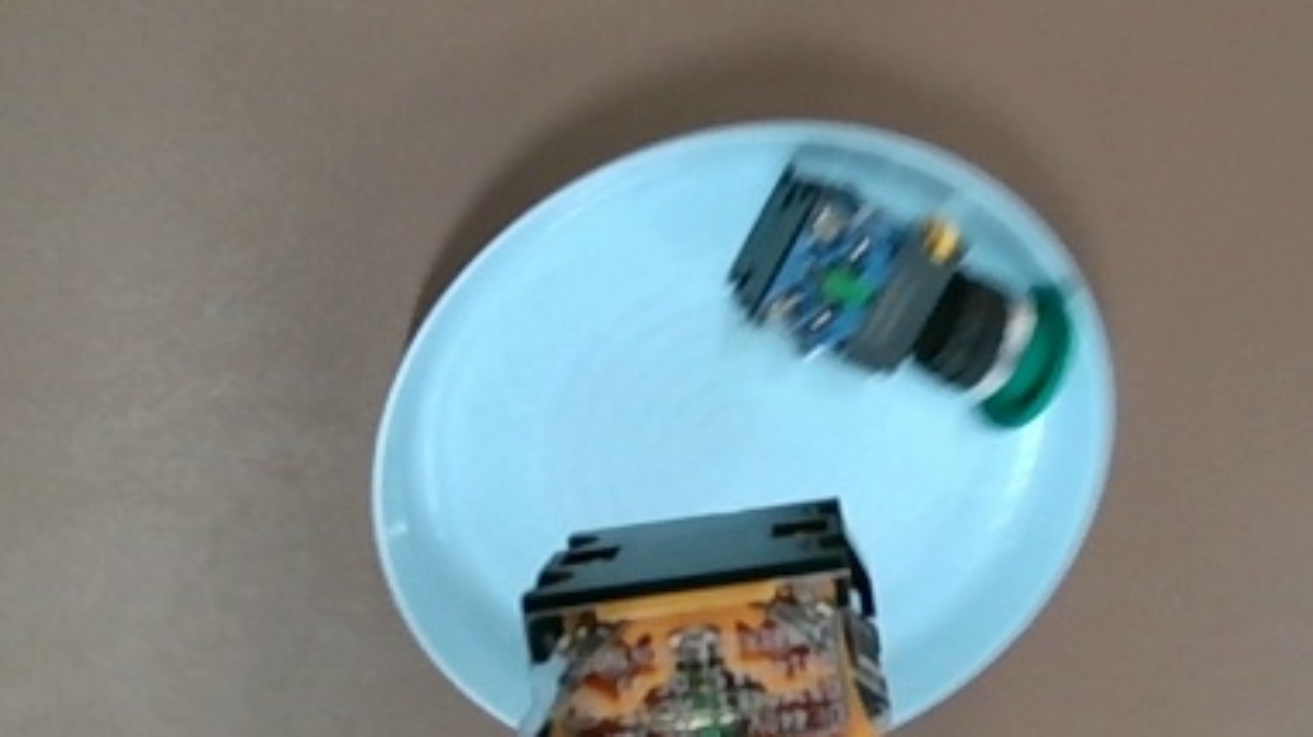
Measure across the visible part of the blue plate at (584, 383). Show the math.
Actual size: about 18.0 cm
Edge pixels: (384, 423), (1111, 423)
Size in the image = 1111 - 384 = 727 px
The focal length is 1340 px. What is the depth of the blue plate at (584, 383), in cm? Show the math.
Distance = focal length * actual size / size in the image = 1340 * 18.0 / 727 = 33.2 cm
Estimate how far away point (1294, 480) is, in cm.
39.7
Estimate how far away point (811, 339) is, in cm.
30.1
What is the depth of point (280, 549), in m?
0.328
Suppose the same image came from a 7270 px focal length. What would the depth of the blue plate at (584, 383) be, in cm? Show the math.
Distance = focal length * actual size / size in the image = 7270 * 18.0 / 727 = 180.0 cm
